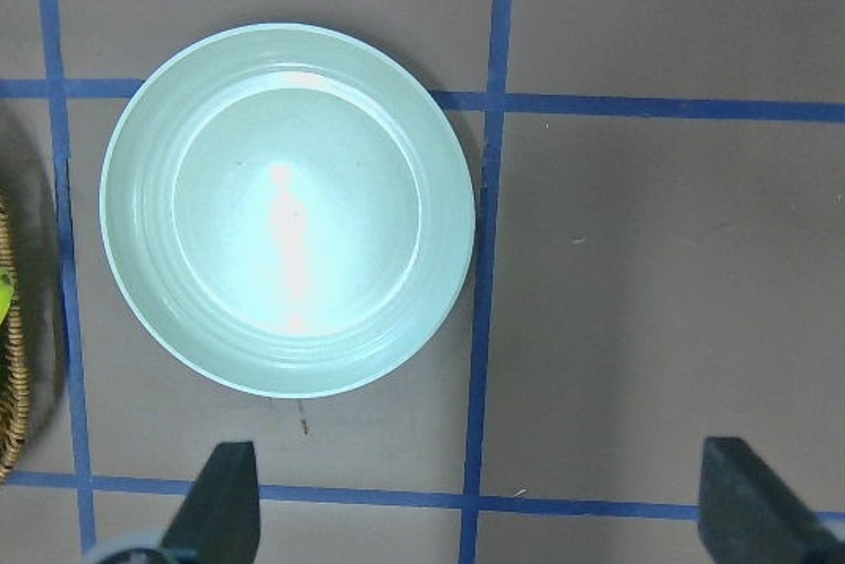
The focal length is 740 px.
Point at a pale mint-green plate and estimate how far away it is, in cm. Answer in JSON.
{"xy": [288, 209], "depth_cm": 40.5}
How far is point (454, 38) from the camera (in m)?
0.388
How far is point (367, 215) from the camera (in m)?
0.405
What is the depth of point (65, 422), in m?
0.446
